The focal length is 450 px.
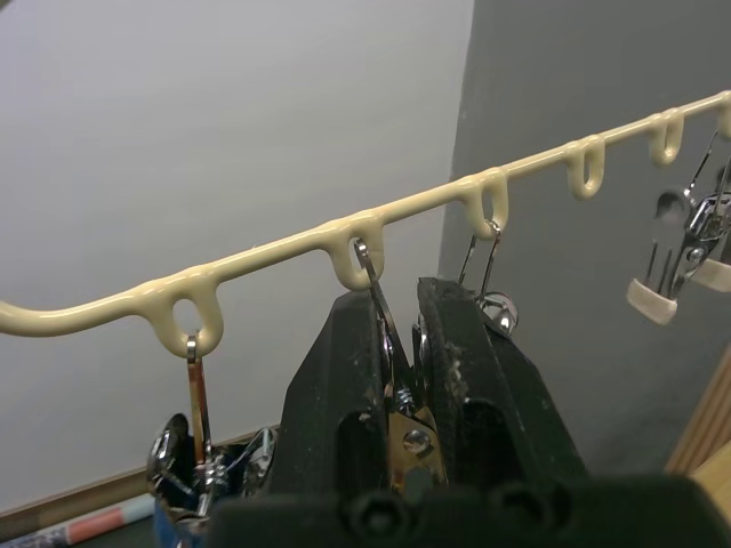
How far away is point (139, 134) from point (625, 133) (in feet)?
2.342

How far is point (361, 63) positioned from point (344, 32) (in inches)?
2.31

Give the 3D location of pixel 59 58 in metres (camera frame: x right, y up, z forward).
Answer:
(-0.426, 0.288, 0.607)

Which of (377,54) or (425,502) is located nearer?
(425,502)

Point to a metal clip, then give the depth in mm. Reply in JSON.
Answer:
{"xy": [403, 424], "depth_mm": 87}

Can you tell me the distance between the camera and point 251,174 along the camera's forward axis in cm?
79.6

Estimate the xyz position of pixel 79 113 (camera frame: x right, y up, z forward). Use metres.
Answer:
(-0.422, 0.225, 0.642)

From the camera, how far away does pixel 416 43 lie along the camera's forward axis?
0.824 metres

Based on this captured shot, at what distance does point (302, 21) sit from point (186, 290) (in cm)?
75.7

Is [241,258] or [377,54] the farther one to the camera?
[377,54]

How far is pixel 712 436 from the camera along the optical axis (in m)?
0.404

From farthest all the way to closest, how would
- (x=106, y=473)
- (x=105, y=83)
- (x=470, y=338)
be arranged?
(x=106, y=473)
(x=105, y=83)
(x=470, y=338)

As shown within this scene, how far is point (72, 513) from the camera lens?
0.875 m

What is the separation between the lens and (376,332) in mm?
81

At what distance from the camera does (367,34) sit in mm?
780

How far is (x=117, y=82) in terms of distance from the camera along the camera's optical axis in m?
0.650

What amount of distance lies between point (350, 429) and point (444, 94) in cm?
92.4

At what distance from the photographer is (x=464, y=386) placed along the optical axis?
65 millimetres
